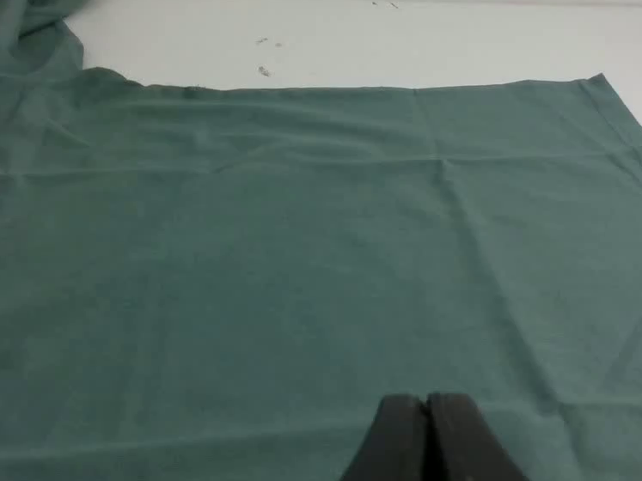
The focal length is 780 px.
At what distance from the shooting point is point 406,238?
0.430 metres

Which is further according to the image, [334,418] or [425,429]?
[334,418]

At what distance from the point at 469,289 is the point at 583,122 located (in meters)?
0.218

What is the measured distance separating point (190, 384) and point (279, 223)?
0.421 feet

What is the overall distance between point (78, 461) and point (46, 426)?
0.026 meters

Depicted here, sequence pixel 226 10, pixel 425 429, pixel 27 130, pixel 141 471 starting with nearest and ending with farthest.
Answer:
pixel 425 429, pixel 141 471, pixel 27 130, pixel 226 10

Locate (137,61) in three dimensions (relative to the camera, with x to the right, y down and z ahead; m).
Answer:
(-0.145, -0.144, 0.647)

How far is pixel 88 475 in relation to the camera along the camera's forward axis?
30.7cm

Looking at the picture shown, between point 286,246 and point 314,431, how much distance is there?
5.24 inches

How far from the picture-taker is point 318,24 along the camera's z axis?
712 millimetres

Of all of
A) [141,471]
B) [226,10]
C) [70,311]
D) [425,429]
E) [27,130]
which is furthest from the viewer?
[226,10]

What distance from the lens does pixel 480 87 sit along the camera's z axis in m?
0.594

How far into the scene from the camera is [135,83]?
0.598 metres

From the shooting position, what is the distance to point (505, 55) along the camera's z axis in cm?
64.8

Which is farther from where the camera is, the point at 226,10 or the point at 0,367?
the point at 226,10

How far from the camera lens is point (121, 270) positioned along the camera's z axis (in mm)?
414

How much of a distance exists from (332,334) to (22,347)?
0.139m

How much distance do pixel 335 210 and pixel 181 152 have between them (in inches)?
4.79

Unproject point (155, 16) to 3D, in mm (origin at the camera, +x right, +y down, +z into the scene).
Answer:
(-149, -204, 736)

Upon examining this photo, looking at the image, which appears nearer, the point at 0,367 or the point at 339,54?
the point at 0,367

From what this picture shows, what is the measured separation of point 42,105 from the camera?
56.1 centimetres

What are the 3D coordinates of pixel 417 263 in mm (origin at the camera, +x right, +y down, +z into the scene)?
(51, 12, 409)

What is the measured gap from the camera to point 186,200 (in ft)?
1.539
